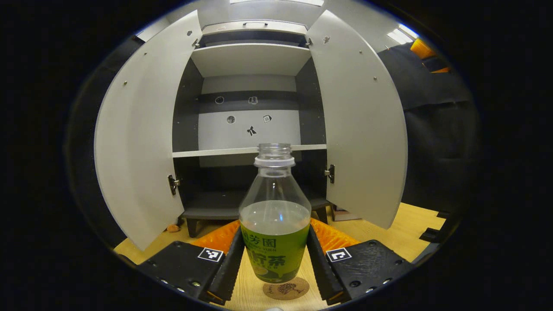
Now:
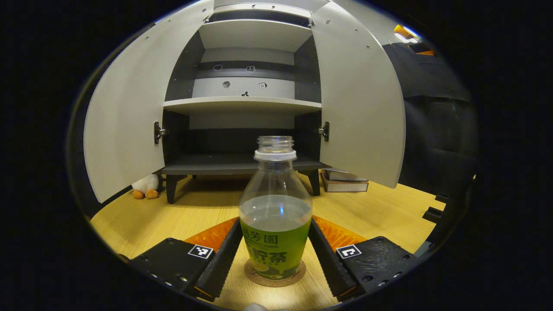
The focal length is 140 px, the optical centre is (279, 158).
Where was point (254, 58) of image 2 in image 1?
[255, 88]
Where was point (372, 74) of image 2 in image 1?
[378, 120]
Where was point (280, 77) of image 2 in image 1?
[284, 108]
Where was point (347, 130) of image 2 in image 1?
[350, 176]
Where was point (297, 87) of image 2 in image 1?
[301, 117]
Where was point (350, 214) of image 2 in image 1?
hidden
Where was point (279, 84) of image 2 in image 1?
[284, 115]
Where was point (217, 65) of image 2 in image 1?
[218, 97]
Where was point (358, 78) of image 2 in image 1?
[363, 123]
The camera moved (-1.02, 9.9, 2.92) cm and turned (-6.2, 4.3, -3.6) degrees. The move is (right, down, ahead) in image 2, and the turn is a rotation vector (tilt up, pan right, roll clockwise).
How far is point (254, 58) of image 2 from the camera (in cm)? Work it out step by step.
Same point in image 1: (255, 88)
Lens distortion: too large to triangulate
Estimated depth ≈ 50.5 cm
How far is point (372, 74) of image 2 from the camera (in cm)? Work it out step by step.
Same point in image 1: (378, 120)
Lens distortion: too large to triangulate
Estimated depth ≈ 17.9 cm
